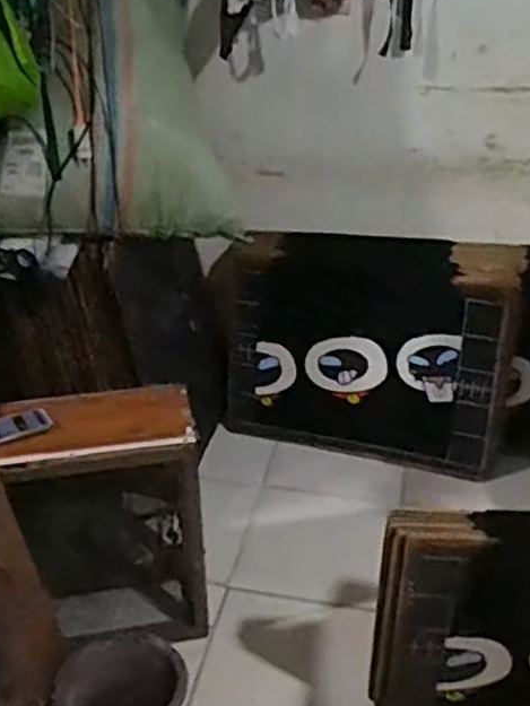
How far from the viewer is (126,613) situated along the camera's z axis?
2042 millimetres

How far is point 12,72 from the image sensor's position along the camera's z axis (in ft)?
5.549

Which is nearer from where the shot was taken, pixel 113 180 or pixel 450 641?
pixel 450 641

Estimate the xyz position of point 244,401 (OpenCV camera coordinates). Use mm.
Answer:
(-67, 156, 2562)

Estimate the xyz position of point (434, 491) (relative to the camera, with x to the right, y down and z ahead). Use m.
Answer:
(0.508, 0.420, 2.444)

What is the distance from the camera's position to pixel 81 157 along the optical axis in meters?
1.800

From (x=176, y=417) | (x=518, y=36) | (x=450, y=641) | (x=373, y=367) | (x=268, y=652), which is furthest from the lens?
(x=373, y=367)

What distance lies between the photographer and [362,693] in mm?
1751

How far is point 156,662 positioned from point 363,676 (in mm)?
456

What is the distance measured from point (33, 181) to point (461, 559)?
122.8 cm

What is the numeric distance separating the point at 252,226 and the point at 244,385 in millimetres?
504

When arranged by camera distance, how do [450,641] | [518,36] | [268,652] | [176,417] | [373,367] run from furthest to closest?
[373,367], [518,36], [268,652], [176,417], [450,641]

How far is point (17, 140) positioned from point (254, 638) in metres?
1.283

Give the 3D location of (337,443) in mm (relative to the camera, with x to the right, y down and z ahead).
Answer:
(219, 279, 2478)

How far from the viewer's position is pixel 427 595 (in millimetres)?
1469

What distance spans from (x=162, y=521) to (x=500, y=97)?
149.3 centimetres

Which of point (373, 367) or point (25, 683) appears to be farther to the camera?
point (373, 367)

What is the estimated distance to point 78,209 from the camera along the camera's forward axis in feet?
6.259

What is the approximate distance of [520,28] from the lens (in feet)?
7.254

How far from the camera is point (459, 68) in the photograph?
2264 millimetres

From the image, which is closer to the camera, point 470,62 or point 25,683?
point 25,683

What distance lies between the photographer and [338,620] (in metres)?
1.880

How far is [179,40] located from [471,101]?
84.5 cm
